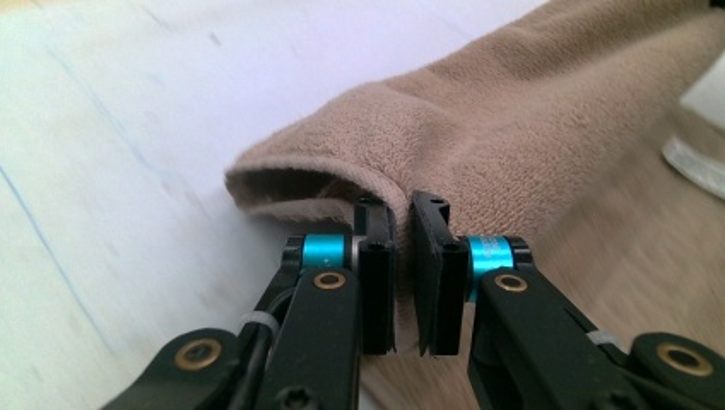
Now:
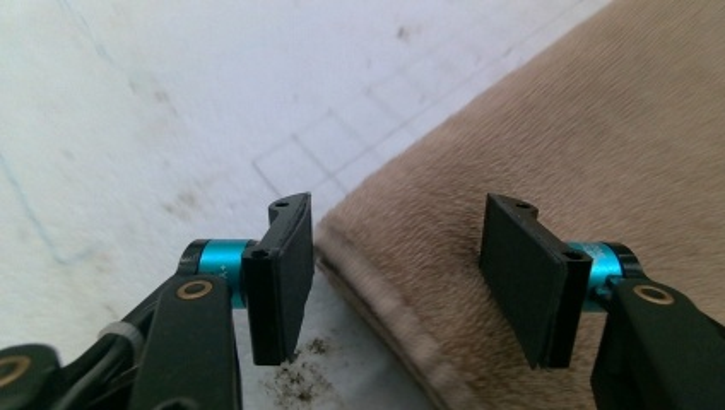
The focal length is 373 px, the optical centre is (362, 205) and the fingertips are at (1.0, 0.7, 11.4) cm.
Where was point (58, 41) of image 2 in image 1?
[100, 144]
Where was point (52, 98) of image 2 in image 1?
[96, 196]
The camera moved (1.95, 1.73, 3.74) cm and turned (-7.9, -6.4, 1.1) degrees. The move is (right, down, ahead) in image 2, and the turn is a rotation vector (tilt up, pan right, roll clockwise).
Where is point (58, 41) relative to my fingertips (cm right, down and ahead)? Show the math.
In image 1: (100, 144)
Lens distortion: small
Corrected for the turn = (100, 144) rotated by (7.9, 6.4, -1.1) degrees = (150, 100)
Shift in x = 150 - 58 = 92 px
Pixels from centre = 150 - 362 = -212 px
Depth = (focal length * move right - pixels from centre * move ahead) / shift = (373 * 1.95 - (-212) * 3.74) / 92 = (727.35 - (-792.88)) / 92 = 1520.23 / 92 = 16.5 cm
Right of the camera: about -13.6 cm
Down from the camera: about -7.3 cm
From the fingertips = (right, down, depth) - fingertips = (-13.6, -7.3, 16.5) - (1.0, 0.7, 11.4) = (-14.6, -8.0, 5.1) cm
Between the fingers? no
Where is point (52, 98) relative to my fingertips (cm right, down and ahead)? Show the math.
In image 1: (96, 196)
Lens distortion: small
Corrected for the turn = (96, 196) rotated by (7.9, 6.4, -1.1) degrees = (151, 151)
Shift in x = 151 - 52 = 99 px
Pixels from centre = 151 - 362 = -211 px
Depth = (focal length * move right - pixels from centre * move ahead) / shift = (373 * 1.95 - (-211) * 3.74) / 99 = (727.35 - (-789.14)) / 99 = 1516.49 / 99 = 15.3 cm
Right of the camera: about -12.9 cm
Down from the camera: about -4.5 cm
From the fingertips = (right, down, depth) - fingertips = (-12.9, -4.5, 15.3) - (1.0, 0.7, 11.4) = (-13.9, -5.2, 3.9) cm
Between the fingers? no
